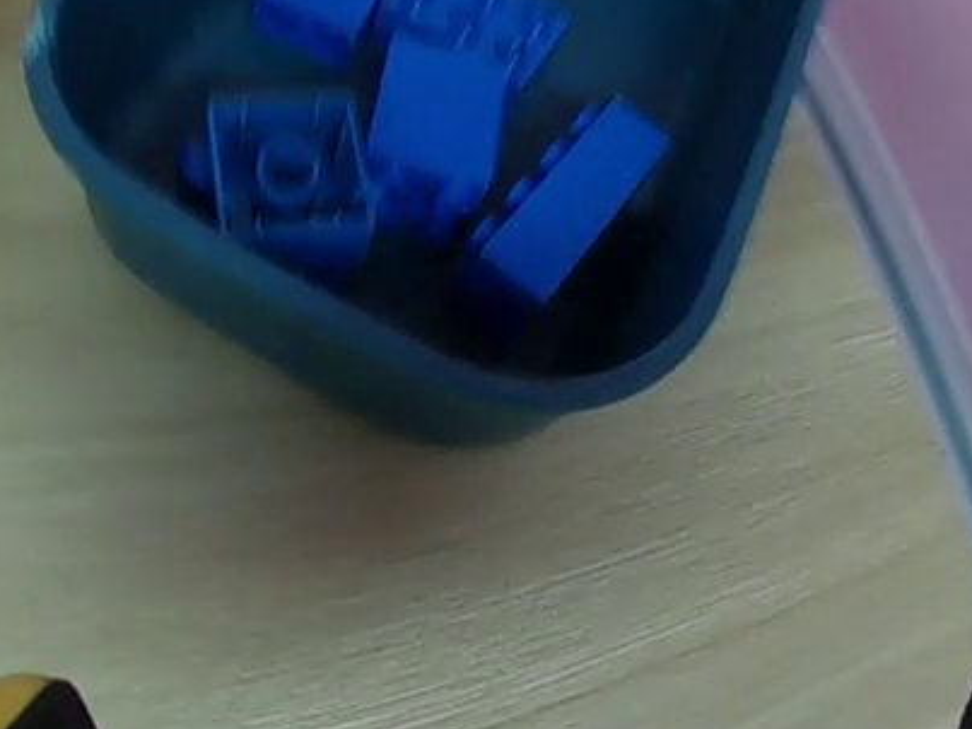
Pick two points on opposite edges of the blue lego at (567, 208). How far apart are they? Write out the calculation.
Actual span ≈ 2.3 cm
Opposite edges: (529, 176), (599, 235)
Apparent span = √((599 - 529)² + (235 - 176)²) = 92 px
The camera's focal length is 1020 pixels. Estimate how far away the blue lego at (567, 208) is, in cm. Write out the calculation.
Depth = focal length × actual span / apparent span = 1020 × 2.3 / 92 = 25.5 cm
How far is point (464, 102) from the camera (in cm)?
25.4
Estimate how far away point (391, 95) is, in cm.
24.8
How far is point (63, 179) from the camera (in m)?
0.247
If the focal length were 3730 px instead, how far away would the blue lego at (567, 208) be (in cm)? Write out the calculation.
Depth = focal length × actual span / apparent span = 3730 × 2.3 / 92 = 93.2 cm
